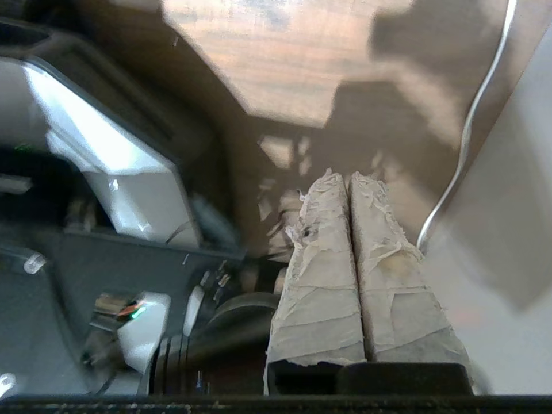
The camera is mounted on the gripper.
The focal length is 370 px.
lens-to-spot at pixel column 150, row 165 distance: 40 centimetres
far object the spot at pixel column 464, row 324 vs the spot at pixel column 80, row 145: The spot at pixel column 464, row 324
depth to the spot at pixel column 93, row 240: 30 centimetres
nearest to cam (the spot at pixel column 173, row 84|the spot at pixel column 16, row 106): The spot at pixel column 16, row 106
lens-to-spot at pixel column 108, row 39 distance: 53 centimetres
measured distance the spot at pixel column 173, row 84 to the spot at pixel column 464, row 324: 57 centimetres
